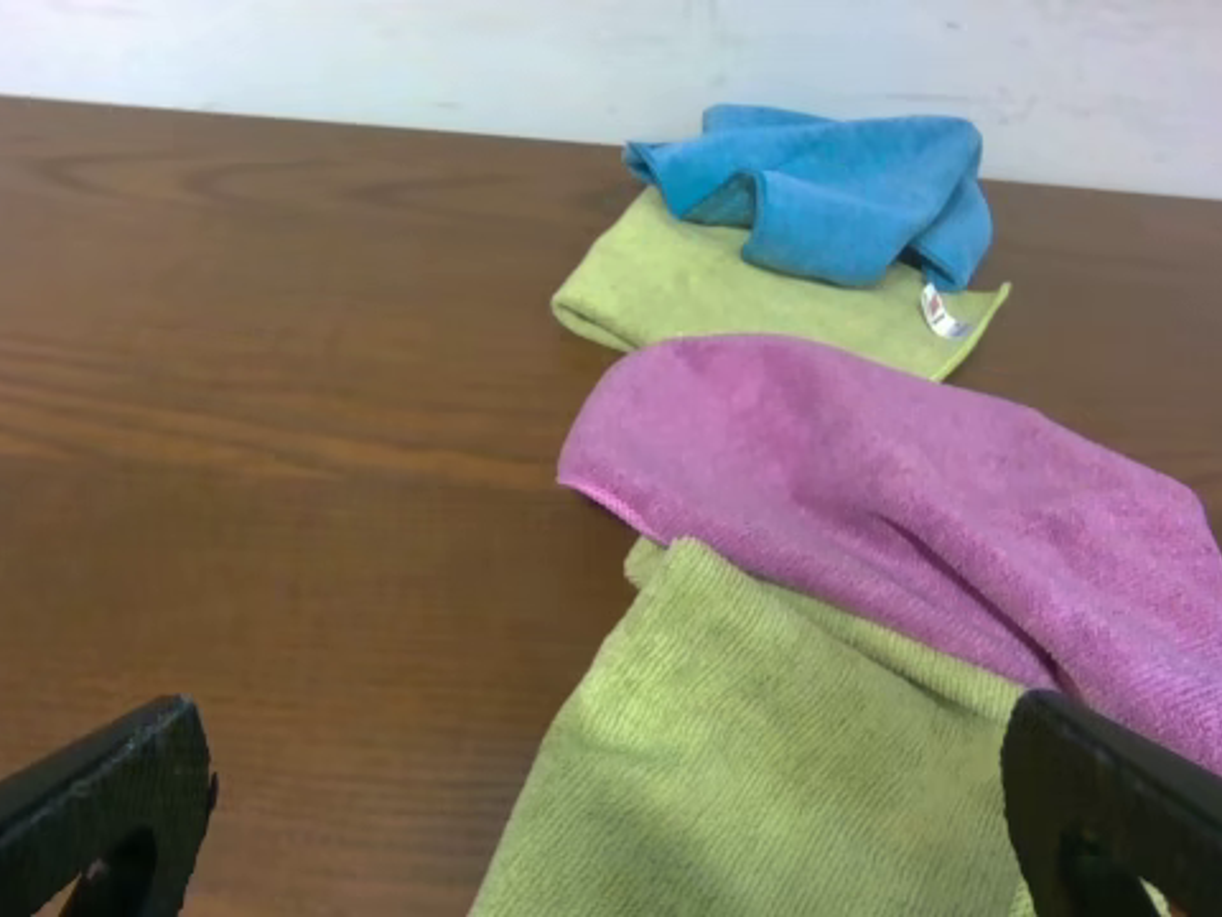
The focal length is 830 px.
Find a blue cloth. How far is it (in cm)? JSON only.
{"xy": [851, 192], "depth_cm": 44.5}
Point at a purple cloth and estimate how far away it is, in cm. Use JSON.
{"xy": [887, 487], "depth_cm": 26.6}
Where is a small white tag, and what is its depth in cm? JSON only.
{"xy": [933, 306], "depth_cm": 43.7}
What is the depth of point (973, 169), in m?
0.489
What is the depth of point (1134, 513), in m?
0.270
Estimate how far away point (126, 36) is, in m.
0.565
